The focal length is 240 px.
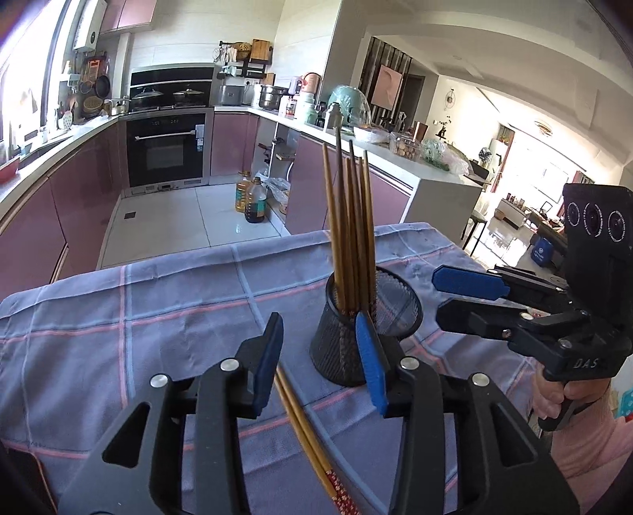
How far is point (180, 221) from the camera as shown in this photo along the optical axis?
1649 mm

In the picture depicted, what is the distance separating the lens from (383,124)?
10.744ft

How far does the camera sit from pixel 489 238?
334.1 cm

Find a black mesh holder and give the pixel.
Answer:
[336, 351]

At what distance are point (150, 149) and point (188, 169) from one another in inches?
17.63

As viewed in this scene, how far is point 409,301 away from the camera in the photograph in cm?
22.1

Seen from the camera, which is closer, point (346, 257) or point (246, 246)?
point (346, 257)

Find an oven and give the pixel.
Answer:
[166, 150]

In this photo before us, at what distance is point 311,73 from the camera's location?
1382mm

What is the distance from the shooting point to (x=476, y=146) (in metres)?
4.735

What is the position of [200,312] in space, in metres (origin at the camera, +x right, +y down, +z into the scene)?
(-0.138, 0.066, 0.256)

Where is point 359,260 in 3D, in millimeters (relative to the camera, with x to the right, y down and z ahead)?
(38, 4, 223)

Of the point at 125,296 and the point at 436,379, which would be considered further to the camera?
the point at 125,296

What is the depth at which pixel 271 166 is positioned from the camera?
173.1cm

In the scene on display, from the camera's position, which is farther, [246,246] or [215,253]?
[246,246]

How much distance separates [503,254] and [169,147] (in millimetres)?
4729

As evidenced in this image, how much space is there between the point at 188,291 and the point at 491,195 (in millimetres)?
5964

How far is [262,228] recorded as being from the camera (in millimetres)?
1794

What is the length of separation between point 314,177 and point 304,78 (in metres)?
0.908
